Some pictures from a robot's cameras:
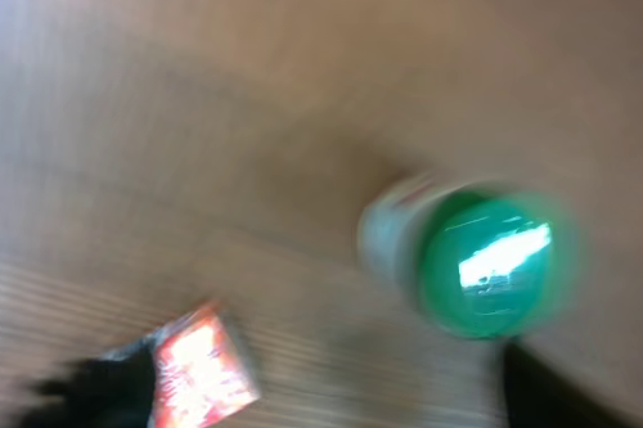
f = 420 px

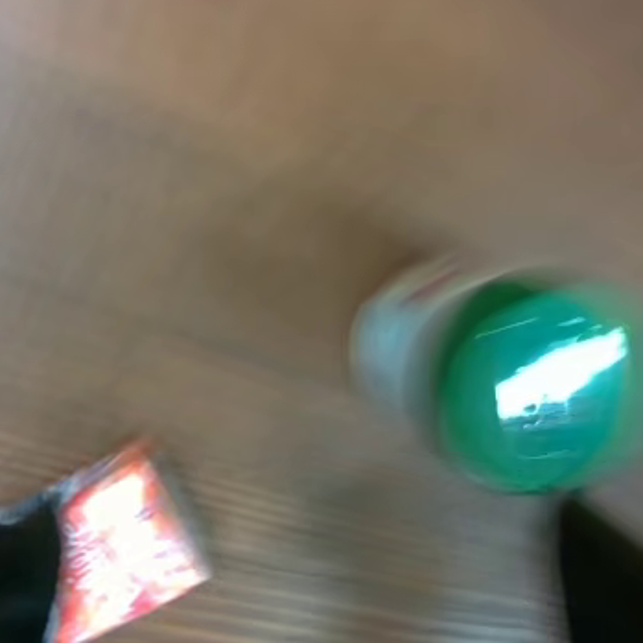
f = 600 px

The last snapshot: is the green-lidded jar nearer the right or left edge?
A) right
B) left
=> A
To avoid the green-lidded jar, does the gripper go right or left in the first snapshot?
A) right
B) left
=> B
